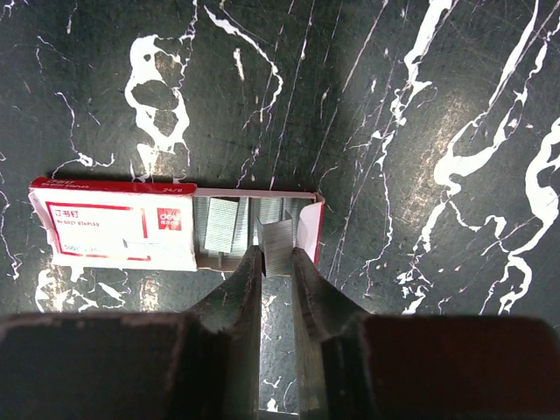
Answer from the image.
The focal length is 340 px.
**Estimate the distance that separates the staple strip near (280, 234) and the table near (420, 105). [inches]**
approx 3.0 in

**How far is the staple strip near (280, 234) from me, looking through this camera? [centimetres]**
It's 14.1 cm away.

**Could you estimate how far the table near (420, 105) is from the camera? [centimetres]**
Its depth is about 13.5 cm.

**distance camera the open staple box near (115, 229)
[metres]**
Roughly 0.147 m.

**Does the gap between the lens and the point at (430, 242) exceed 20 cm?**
No

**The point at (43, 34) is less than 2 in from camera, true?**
No

